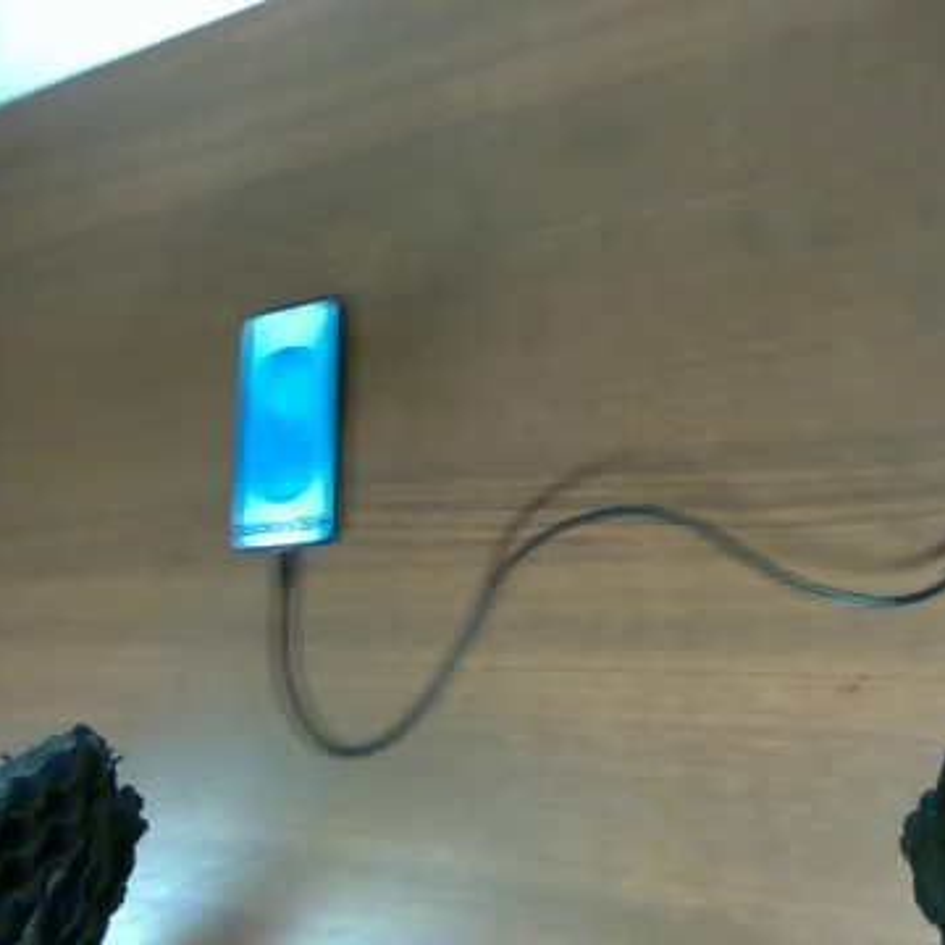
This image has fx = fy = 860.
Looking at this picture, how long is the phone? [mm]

about 158 millimeters

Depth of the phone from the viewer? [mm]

about 534 millimeters

